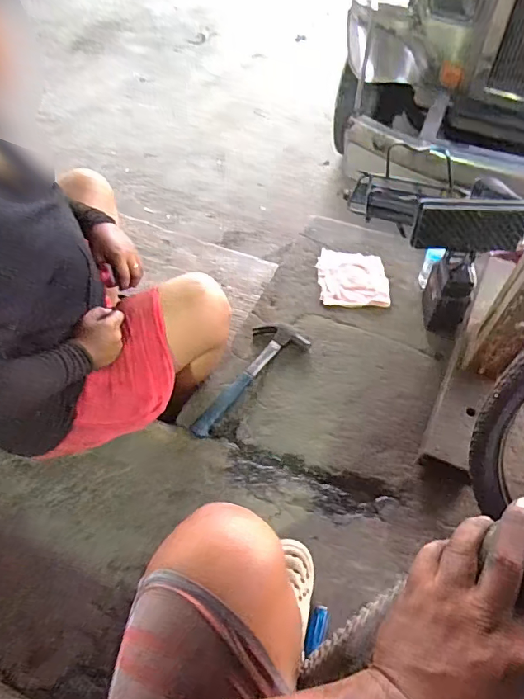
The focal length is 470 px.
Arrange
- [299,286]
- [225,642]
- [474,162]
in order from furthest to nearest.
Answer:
[474,162], [299,286], [225,642]

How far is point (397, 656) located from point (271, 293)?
3.139 feet

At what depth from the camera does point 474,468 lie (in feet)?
2.43

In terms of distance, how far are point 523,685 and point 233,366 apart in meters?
0.86

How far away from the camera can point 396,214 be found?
1403 millimetres

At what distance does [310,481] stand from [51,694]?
1.908 ft

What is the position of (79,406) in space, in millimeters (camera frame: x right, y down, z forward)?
(-330, 106, 866)

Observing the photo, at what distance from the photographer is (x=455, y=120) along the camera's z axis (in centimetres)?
223.3

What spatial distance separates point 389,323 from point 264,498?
520 millimetres

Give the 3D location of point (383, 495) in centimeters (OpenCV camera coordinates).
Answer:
(24.5, 29.6, 91.1)

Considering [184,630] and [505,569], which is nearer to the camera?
[505,569]

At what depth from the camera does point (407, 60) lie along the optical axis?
2143 millimetres

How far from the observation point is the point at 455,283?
0.99 meters

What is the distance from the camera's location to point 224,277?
2.06 meters

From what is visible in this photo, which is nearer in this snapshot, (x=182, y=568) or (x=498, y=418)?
(x=182, y=568)

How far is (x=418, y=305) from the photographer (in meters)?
1.16

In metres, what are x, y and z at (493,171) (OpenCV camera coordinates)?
(0.971, -0.740, 1.970)

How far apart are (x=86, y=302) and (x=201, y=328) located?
20.6 centimetres

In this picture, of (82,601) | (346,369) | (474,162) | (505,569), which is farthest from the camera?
(474,162)

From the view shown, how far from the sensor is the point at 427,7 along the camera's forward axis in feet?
6.54

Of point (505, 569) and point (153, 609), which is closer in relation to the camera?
point (505, 569)

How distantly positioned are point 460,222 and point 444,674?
86.2 cm

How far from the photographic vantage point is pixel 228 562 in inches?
14.44
